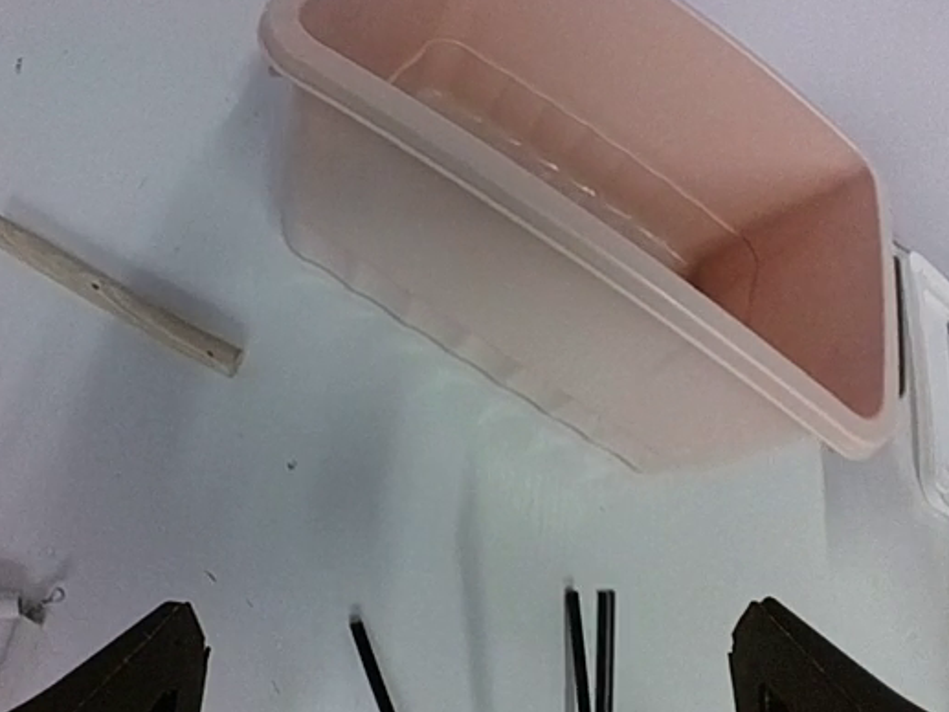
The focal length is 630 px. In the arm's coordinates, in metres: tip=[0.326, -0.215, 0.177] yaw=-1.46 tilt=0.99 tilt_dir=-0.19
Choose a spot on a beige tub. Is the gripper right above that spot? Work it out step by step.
Beige tub: pixel (580, 133)
Where the gripper would land: (299, 628)
Error right in the image ≈ 0.129 m
Error up in the image ≈ 0.279 m
Image right, in the arm's axes = (cos(yaw), sin(yaw)) = (cos(-1.46), sin(-1.46)) = (0.111, -0.994)
Image up, in the arm's axes = (-sin(yaw), cos(yaw)) = (0.994, 0.111)
Move = error right · image right + error up · image up = 0.129 · (0.111, -0.994) + 0.279 · (0.994, 0.111) = (0.292, -0.097) m
New position = tip + move = (0.326, -0.215) + (0.292, -0.097) = (0.618, -0.312) m
Length of the move = √(0.292² + (-0.097)²) = 0.308 m
Lined up (within 0.02 m)? 0.308 ≥ 0.02, so no
